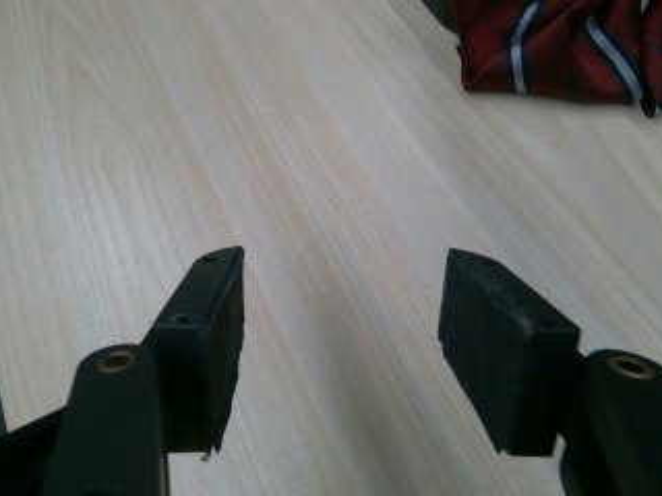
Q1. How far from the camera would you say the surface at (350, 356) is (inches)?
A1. roughly 6.4 inches

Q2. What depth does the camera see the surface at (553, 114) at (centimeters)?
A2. roughly 18.9 centimeters

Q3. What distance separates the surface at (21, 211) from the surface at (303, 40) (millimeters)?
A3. roughly 147 millimeters

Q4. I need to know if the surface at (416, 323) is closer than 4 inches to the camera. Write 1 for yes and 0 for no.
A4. 0

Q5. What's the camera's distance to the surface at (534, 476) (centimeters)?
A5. roughly 14.6 centimeters

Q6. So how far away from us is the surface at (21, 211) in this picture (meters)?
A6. roughly 0.186 meters

